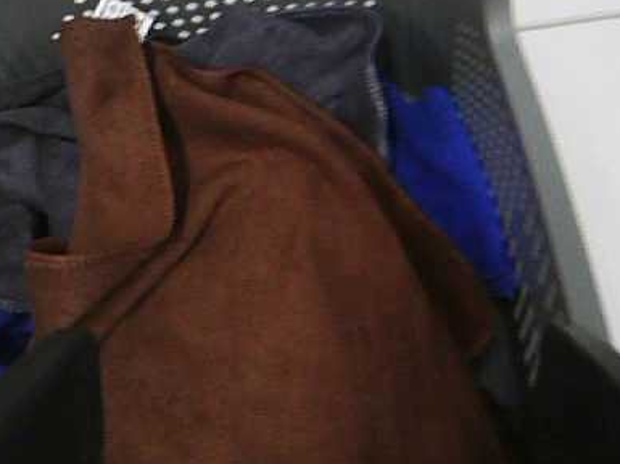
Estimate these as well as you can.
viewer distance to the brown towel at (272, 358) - 13.1 inches
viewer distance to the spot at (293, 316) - 13.4 inches
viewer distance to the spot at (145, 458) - 12.2 inches
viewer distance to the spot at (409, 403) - 12.9 inches
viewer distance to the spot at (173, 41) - 16.1 inches
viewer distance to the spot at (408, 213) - 14.2 inches
